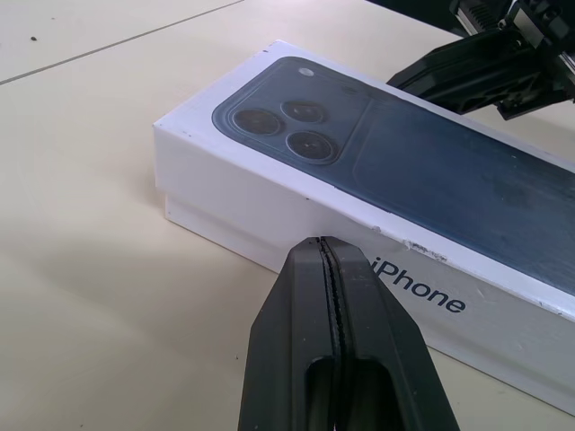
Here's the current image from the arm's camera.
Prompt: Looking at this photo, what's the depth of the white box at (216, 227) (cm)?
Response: 12.1 cm.

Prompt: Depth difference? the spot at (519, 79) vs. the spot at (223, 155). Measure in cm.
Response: 5.5 cm.

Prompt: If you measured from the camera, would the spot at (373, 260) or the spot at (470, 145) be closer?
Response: The spot at (373, 260).

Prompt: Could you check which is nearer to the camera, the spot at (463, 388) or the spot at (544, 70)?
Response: The spot at (463, 388).

